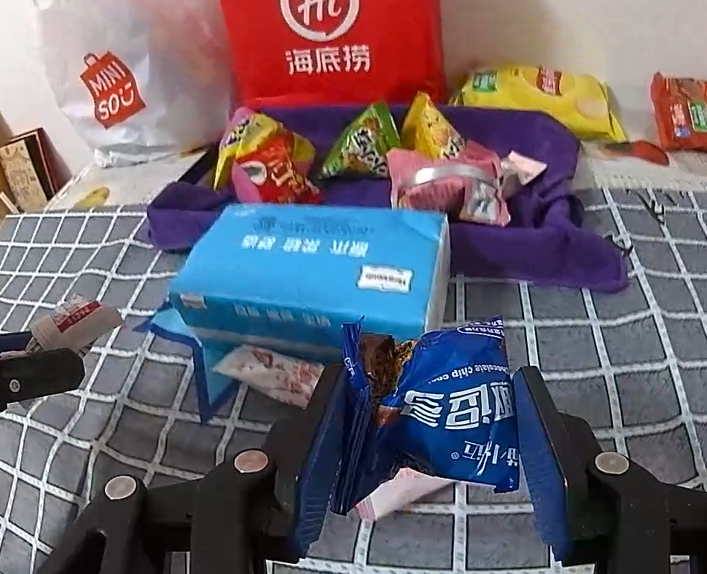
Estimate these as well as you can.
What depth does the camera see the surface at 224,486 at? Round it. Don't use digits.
Seven centimetres
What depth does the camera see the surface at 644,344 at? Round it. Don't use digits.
Twenty-three centimetres
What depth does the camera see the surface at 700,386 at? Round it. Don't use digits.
Twenty centimetres
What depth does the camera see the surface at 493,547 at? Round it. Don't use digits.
Seventeen centimetres
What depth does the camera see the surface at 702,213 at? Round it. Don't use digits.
Twenty-nine centimetres
